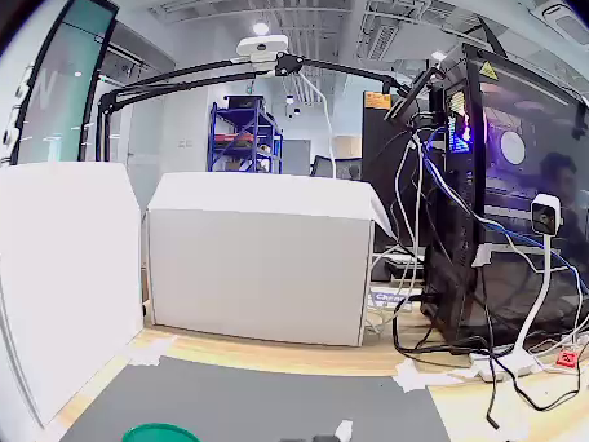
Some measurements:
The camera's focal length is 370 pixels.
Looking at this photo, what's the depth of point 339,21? 167.2 inches from the camera.
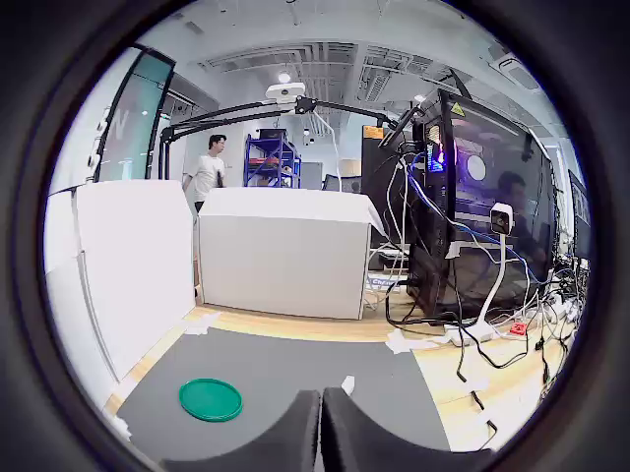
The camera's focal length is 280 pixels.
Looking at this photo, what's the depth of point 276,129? 197.1 inches from the camera.
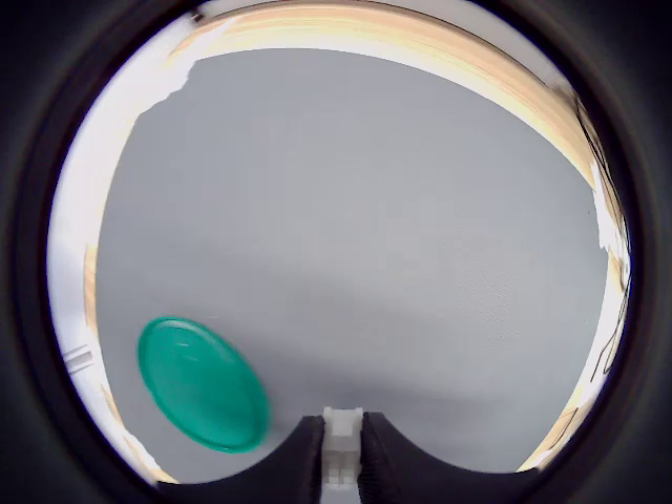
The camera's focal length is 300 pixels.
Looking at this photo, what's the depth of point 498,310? 4.7 inches from the camera.
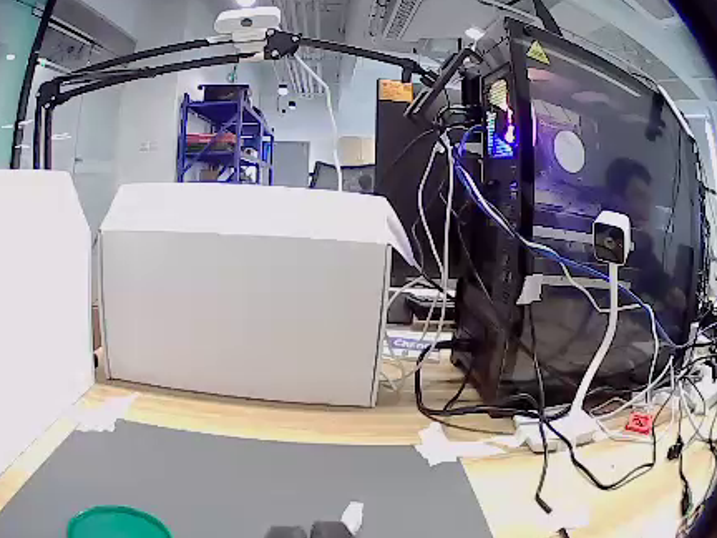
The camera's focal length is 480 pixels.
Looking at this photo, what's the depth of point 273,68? 210.6 inches from the camera.
